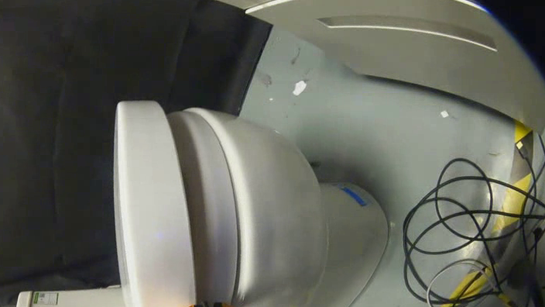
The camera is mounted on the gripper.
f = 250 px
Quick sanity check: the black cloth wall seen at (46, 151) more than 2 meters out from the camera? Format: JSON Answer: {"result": false}
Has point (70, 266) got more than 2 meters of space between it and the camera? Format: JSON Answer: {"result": false}
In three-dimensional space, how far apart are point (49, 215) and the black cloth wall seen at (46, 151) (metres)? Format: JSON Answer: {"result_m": 0.353}
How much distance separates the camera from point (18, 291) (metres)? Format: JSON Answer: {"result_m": 0.546}
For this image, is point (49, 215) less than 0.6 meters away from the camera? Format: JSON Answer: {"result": false}
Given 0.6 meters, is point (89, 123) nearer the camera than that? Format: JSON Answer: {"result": false}
